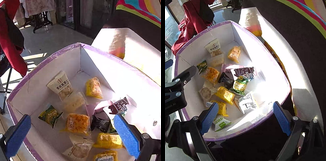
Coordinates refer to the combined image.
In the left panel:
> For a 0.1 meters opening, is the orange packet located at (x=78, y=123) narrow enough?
yep
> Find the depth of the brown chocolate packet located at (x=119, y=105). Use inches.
10 inches
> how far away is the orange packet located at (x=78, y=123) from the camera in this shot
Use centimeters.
23 centimeters
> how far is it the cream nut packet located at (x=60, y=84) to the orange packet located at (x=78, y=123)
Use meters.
0.12 meters
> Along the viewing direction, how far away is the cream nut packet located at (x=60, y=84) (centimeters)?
29 centimeters
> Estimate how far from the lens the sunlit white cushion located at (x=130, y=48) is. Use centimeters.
21 centimeters
